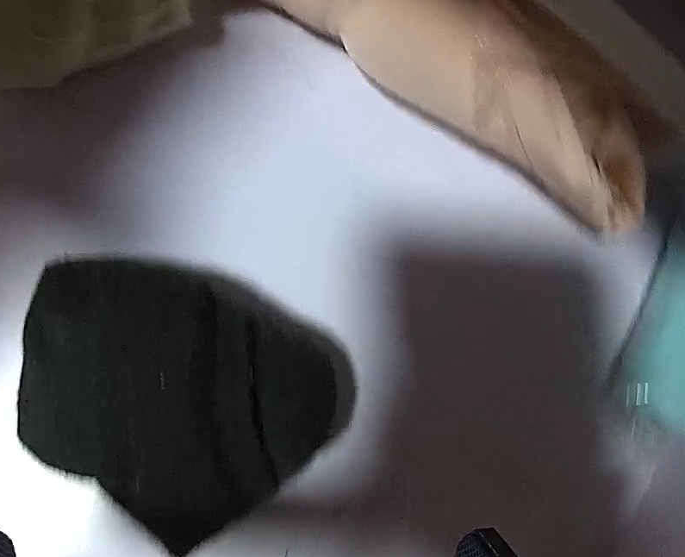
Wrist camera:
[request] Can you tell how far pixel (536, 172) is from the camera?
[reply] around 17.4 centimetres
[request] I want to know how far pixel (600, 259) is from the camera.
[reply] around 20.9 centimetres
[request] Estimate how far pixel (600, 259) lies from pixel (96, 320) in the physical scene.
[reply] around 19.5 centimetres
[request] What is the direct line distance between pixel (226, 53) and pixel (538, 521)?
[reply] around 21.8 centimetres
